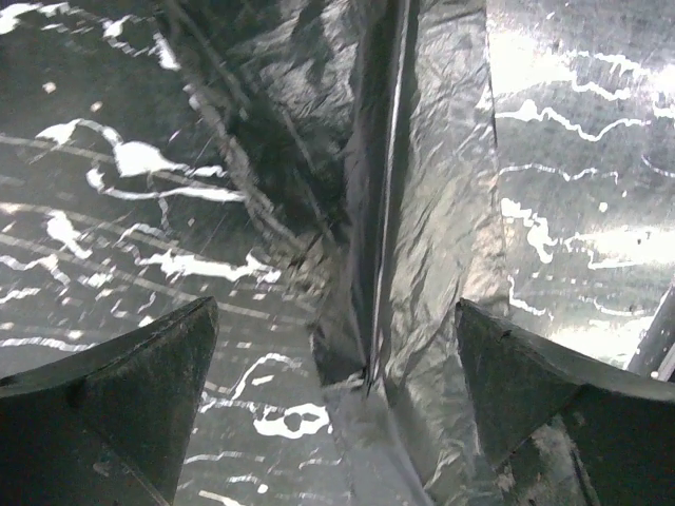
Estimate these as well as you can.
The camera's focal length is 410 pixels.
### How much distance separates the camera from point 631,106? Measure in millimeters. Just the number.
164

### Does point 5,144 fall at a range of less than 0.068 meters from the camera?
no

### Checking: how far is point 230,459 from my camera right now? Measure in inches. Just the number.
9.6

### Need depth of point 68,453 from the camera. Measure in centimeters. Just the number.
6.8

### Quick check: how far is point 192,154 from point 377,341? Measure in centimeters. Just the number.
12.3

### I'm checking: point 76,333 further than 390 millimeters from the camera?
no

